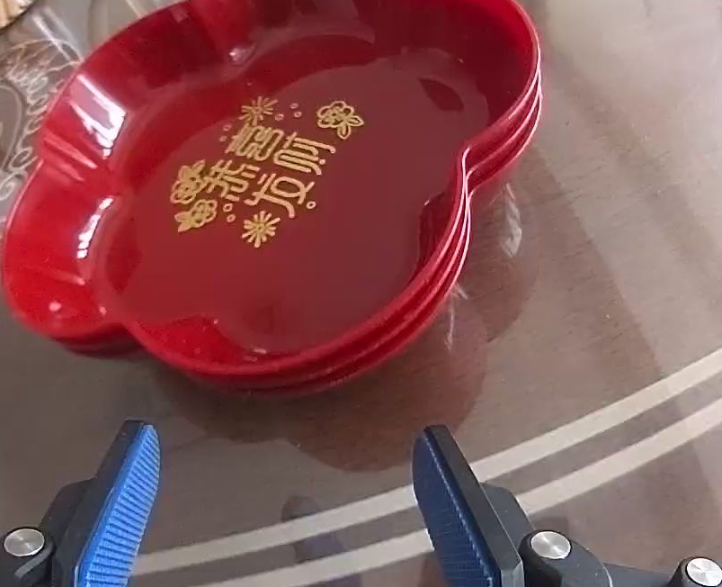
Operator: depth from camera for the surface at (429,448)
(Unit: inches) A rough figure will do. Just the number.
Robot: 4
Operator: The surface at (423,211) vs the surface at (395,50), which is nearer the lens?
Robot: surface at (423,211)
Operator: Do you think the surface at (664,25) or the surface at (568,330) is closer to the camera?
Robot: surface at (568,330)
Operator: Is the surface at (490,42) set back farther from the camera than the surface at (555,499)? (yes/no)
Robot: Yes
